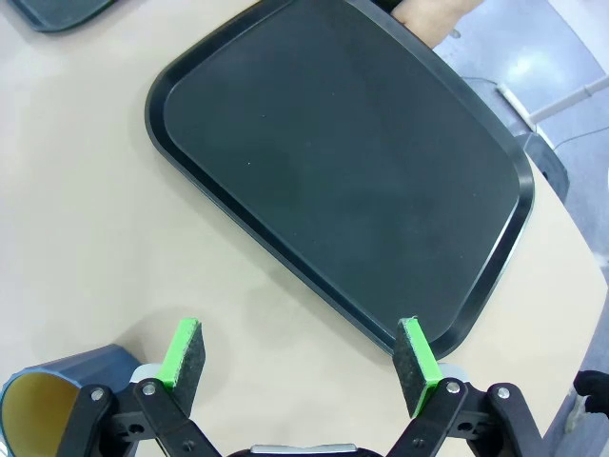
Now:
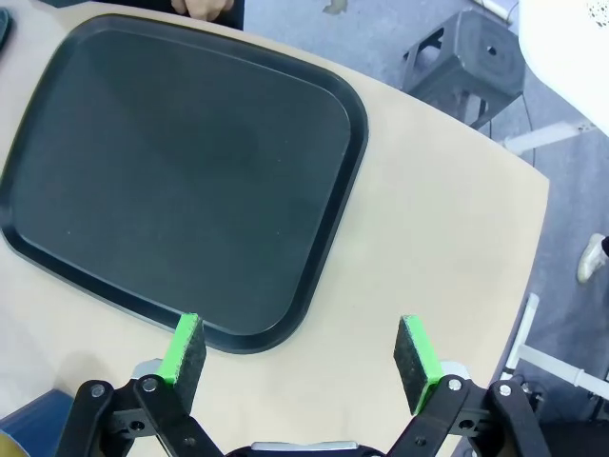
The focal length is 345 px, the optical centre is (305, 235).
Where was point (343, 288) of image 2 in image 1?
[484, 324]
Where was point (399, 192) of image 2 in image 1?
[533, 257]
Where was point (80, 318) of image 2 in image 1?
[209, 264]
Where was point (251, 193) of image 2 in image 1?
[447, 210]
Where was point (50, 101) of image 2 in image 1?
[267, 20]
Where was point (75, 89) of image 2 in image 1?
[301, 27]
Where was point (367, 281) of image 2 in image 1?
[500, 323]
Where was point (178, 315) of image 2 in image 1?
[345, 302]
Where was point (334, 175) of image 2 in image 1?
[503, 224]
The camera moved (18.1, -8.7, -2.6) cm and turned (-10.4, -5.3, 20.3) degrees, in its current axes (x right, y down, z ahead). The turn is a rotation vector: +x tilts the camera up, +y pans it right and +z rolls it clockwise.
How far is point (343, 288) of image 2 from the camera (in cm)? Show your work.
Same point in image 1: (484, 324)
Lens distortion: too large to triangulate
Depth ≈ 31.9 cm
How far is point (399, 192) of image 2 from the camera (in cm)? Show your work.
Same point in image 1: (533, 257)
Lens distortion: too large to triangulate
Depth ≈ 32.4 cm
